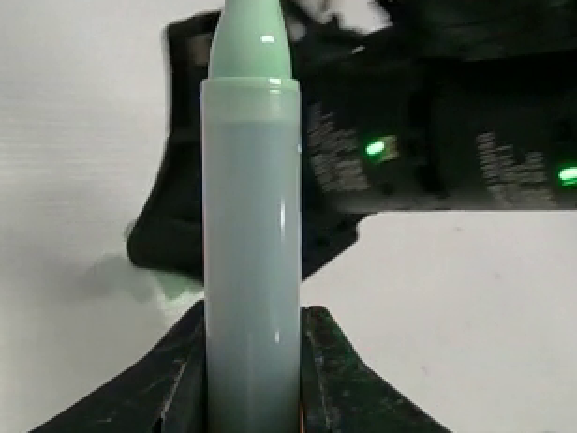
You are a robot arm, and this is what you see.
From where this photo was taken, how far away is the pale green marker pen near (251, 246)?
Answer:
approx. 4.0 inches
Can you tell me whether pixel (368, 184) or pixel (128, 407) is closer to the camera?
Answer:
pixel (128, 407)
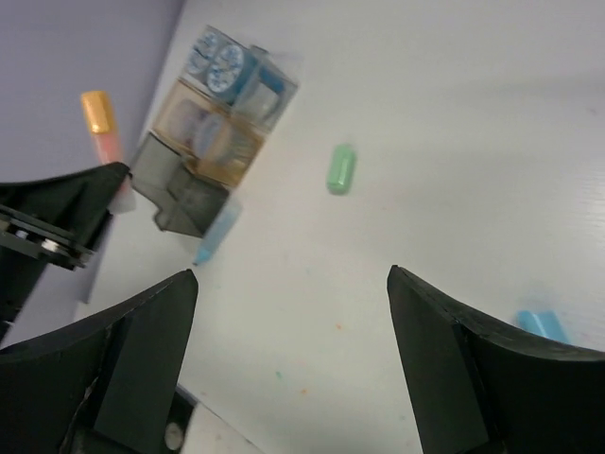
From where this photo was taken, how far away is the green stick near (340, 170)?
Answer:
approx. 14.3 inches
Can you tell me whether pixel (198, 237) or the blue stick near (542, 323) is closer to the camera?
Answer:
the blue stick near (542, 323)
